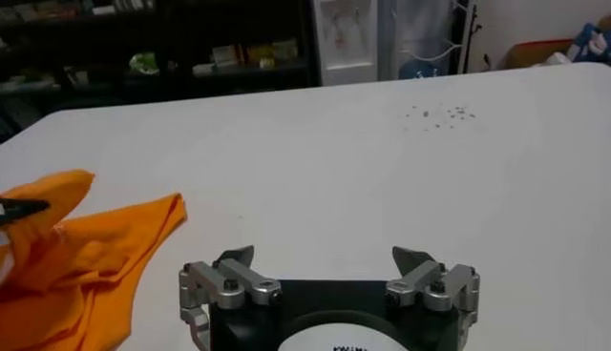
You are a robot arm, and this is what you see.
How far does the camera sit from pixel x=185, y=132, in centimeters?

I'd say 58.6 centimeters.

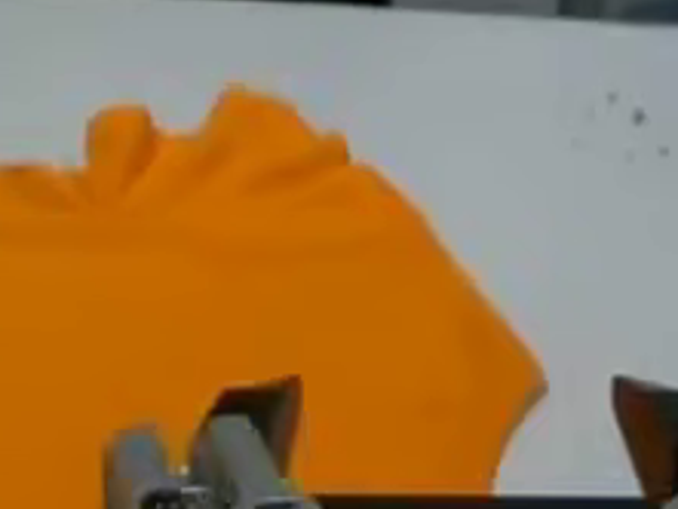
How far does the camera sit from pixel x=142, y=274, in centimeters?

I'd say 45.1 centimeters.

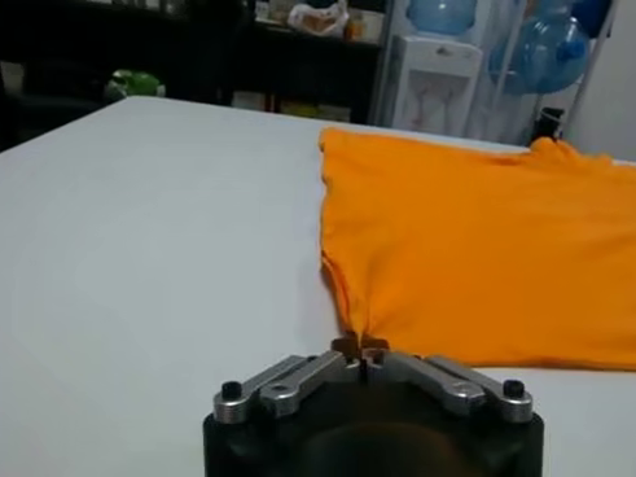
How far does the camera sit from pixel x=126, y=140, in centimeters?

I'd say 48.2 centimeters.

